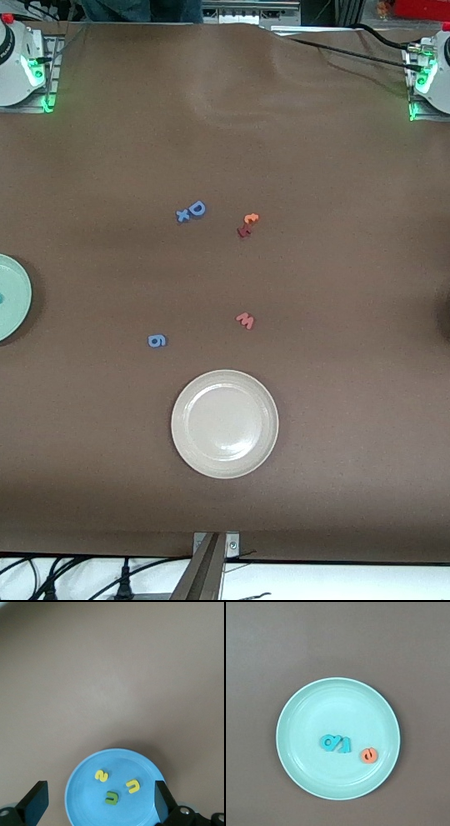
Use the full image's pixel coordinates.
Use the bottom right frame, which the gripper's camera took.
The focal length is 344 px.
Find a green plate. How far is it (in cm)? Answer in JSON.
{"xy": [307, 766], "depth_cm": 57.4}
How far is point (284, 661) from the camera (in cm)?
55.4
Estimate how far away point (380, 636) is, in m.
0.545
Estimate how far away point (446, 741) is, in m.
0.572
